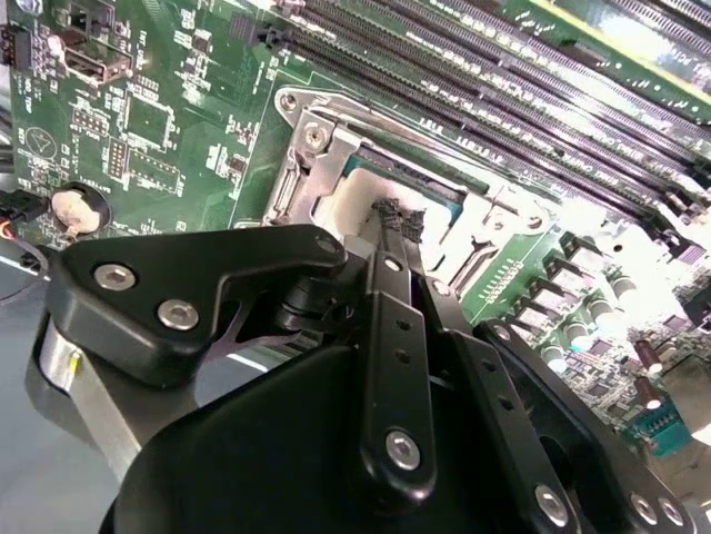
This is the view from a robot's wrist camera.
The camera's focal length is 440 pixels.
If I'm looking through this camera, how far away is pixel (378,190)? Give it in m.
0.150 m
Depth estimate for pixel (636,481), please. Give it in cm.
8.3 cm
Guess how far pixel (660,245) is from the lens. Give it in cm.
14.0 cm
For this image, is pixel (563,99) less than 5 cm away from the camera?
no
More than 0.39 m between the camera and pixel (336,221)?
no
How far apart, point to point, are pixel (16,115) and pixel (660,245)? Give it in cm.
23.2 cm
